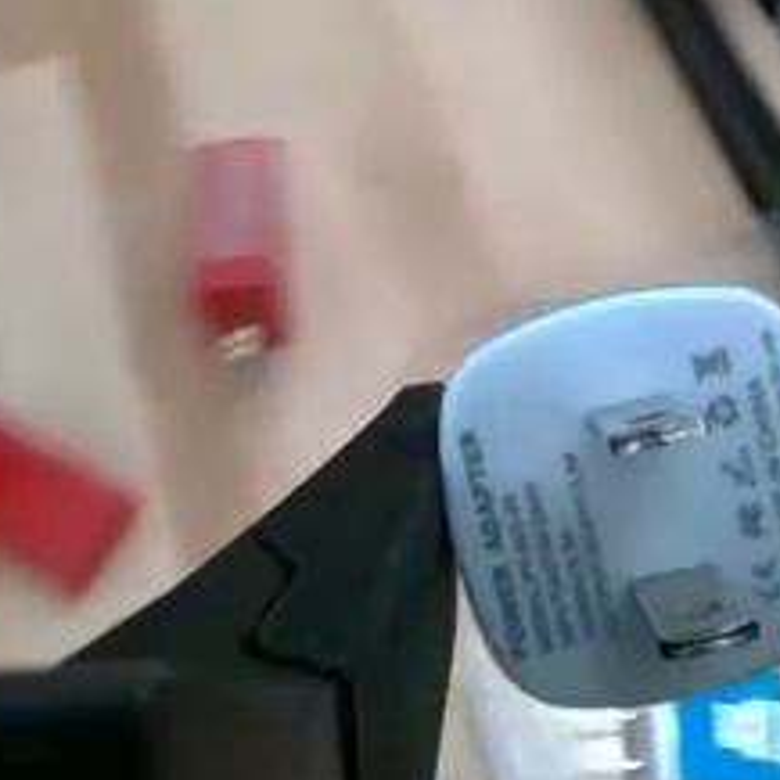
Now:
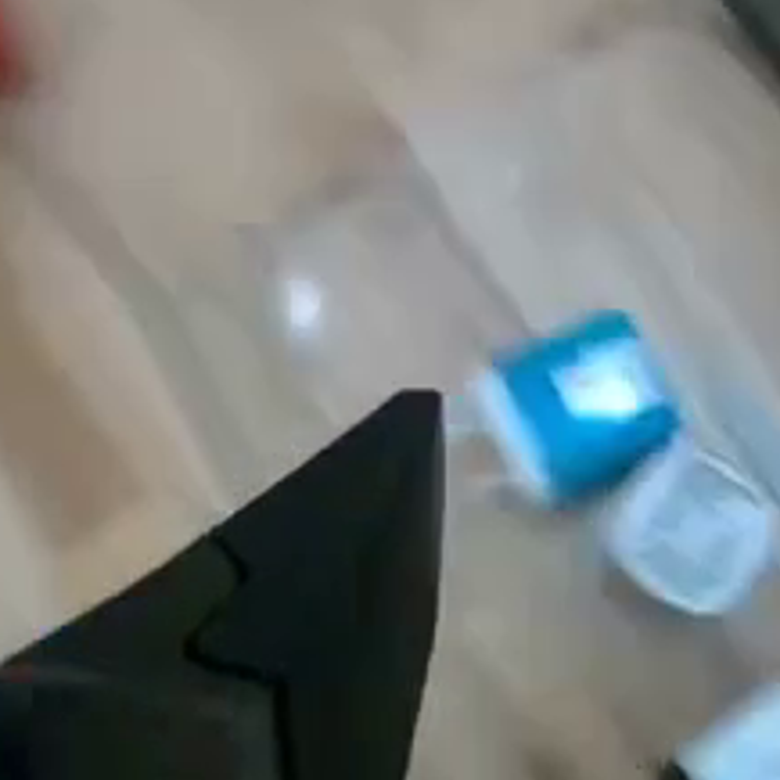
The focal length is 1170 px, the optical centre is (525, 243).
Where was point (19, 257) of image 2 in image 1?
[256, 481]
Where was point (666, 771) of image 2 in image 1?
out of view
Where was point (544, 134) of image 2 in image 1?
hidden
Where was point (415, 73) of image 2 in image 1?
hidden
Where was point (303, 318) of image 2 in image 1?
hidden
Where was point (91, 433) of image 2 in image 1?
hidden
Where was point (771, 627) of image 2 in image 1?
out of view
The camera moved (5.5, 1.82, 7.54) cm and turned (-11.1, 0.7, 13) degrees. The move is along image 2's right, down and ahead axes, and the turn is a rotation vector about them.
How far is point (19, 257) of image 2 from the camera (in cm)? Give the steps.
Match in image 1: (256, 481)
Lens distortion: small
Corrected for the turn = (256, 481) rotated by (11.1, -0.7, -13) degrees = (282, 308)
Shift in x = 282 - 19 = 263 px
Pixels from centre = 282 - 525 = -243 px
Depth = (focal length × move right - pixels from centre × move ahead) / shift = (1170 × 5.5 - (-243) × 7.54) / 263 = (6435 - (-1832.22)) / 263 = 8267.22 / 263 = 31.4 cm
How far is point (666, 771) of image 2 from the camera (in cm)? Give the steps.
Match in image 1: out of view, so can't triangulate
Depth by eye ≈ 26.4 cm
